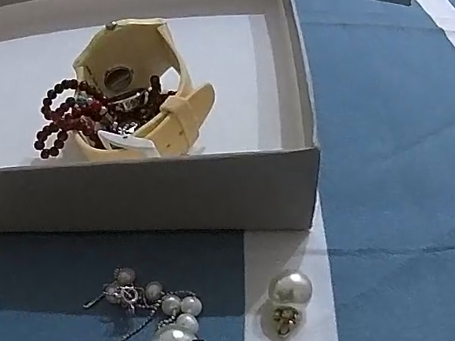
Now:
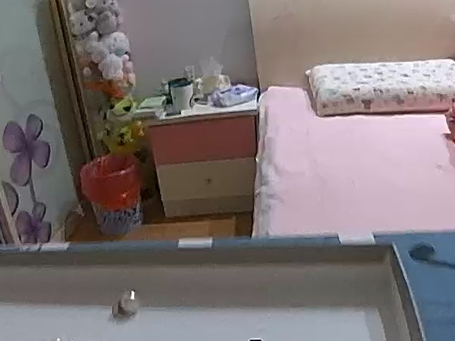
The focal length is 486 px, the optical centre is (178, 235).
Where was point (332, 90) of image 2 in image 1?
out of view
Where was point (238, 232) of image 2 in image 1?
hidden
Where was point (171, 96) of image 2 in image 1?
out of view
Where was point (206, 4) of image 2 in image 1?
out of view
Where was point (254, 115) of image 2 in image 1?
out of view
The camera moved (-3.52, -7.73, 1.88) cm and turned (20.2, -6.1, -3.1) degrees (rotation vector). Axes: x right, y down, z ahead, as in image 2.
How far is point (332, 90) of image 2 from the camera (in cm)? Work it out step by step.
In image 1: out of view, so can't triangulate
Depth ≈ 162.3 cm
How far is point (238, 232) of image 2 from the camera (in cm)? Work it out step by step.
In image 1: hidden, so can't triangulate
Depth ≈ 190.8 cm
